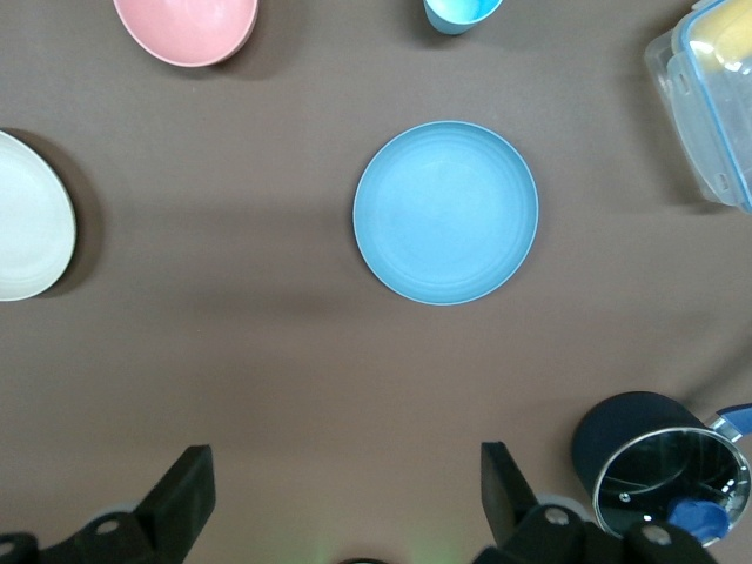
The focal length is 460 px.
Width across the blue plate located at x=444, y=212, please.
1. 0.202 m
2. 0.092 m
1

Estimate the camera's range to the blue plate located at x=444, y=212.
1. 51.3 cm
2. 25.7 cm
1

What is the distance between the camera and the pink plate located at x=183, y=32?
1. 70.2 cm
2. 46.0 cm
2

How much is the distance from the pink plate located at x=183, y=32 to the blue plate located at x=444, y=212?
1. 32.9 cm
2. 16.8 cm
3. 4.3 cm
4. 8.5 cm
1

